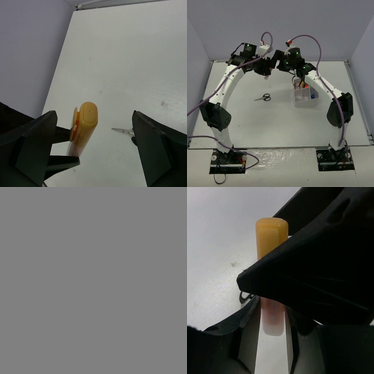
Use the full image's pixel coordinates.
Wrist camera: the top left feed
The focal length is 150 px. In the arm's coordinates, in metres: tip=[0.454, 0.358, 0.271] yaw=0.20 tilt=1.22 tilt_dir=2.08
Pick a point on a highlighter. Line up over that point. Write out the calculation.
Highlighter: at (85, 124)
Going straight down, the gripper lands at: (170, 124)
Error right in the image ~ 0.015 m (measured parallel to the ground, though from here the point appears left of the landing spot)
Error up in the image ~ -0.012 m
Image right, in the arm's axes = (cos(yaw), sin(yaw)) = (cos(0.20), sin(0.20)) = (0.980, 0.199)
Image up, in the arm's axes = (-sin(yaw), cos(yaw)) = (-0.199, 0.980)
Move = error right * image right + error up * image up = 0.015 * (0.980, 0.199) + (-0.012) * (-0.199, 0.980) = (0.017, -0.009) m
Goal = tip + move = (0.454, 0.358) + (0.017, -0.009) = (0.471, 0.349) m
Distance to move = sqrt(0.017**2 + (-0.009)**2) = 0.019 m
Lined up to begin with (within 0.02 m)? 0.019 < 0.02, so yes
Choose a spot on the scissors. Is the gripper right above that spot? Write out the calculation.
Scissors: at (124, 131)
Going straight down, the gripper lands at: (170, 124)
Error right in the image ~ -0.116 m
Error up in the image ~ -0.013 m
Image right, in the arm's axes = (cos(yaw), sin(yaw)) = (cos(0.20), sin(0.20)) = (0.980, 0.199)
Image up, in the arm's axes = (-sin(yaw), cos(yaw)) = (-0.199, 0.980)
Move = error right * image right + error up * image up = -0.116 * (0.980, 0.199) + (-0.013) * (-0.199, 0.980) = (-0.111, -0.036) m
Goal = tip + move = (0.454, 0.358) + (-0.111, -0.036) = (0.343, 0.322) m
Distance to move = sqrt((-0.111)**2 + (-0.036)**2) = 0.117 m
Lined up (within 0.02 m)? 0.117 >= 0.02, so no
